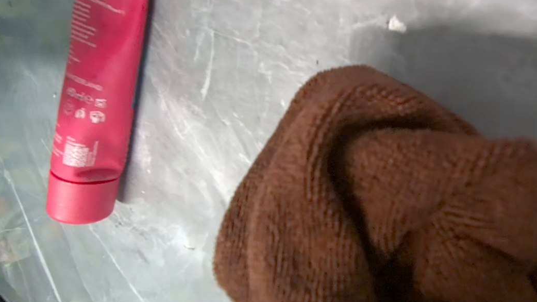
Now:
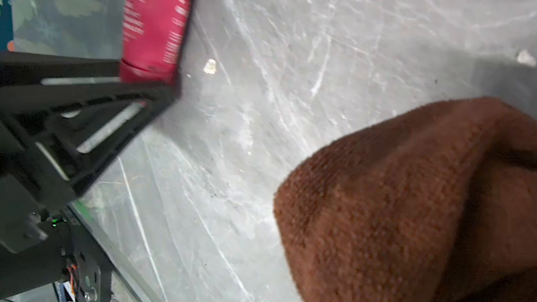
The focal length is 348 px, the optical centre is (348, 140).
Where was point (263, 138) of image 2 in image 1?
[160, 152]
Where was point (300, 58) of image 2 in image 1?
[186, 58]
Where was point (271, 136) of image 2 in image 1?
[167, 148]
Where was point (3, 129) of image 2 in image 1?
moved
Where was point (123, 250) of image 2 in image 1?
out of view
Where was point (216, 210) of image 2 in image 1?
[123, 240]
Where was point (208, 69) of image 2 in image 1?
hidden
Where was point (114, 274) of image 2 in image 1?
out of view
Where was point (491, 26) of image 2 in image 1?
out of view
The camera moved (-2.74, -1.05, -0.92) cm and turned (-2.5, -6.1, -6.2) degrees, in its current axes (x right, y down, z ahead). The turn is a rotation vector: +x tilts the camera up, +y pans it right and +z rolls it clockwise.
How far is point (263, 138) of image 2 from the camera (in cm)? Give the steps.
In image 1: (160, 152)
Lens distortion: small
Without the rotation = (160, 152) rotated by (2.5, 6.1, 6.2) degrees = (206, 119)
Shift in x = 206 - 263 = -57 px
Pixels from centre = 206 - 348 = -142 px
Depth = (focal length × move right - pixels from centre × move ahead) / shift = (348 × (-2.74) - (-142) × (-0.92)) / (-57) = (-953.52 - 130.64) / (-57) = -1084.16 / (-57) = 19.0 cm
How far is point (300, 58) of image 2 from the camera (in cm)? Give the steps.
In image 1: (186, 58)
Lens distortion: small, but non-square pixels can throw off triangulation
Depth ≈ 16.7 cm
